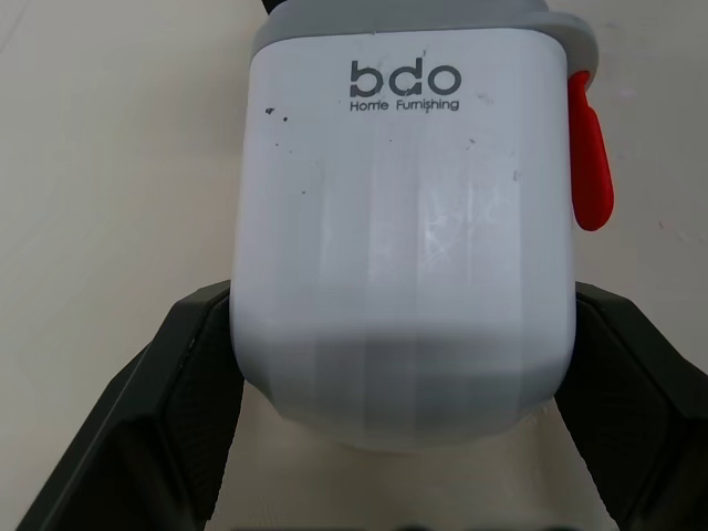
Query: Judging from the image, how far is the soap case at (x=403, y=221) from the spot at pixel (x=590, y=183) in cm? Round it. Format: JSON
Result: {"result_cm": 4}
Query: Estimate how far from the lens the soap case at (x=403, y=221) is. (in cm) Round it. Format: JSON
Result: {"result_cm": 7}
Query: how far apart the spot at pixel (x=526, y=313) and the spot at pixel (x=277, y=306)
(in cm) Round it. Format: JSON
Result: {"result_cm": 4}
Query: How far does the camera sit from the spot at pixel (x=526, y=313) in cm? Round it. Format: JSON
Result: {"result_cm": 7}
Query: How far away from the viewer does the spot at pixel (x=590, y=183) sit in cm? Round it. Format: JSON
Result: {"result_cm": 8}
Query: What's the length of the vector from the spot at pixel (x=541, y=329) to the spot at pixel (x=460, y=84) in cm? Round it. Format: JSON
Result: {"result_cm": 4}
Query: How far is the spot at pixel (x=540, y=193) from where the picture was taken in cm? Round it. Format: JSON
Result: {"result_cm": 7}
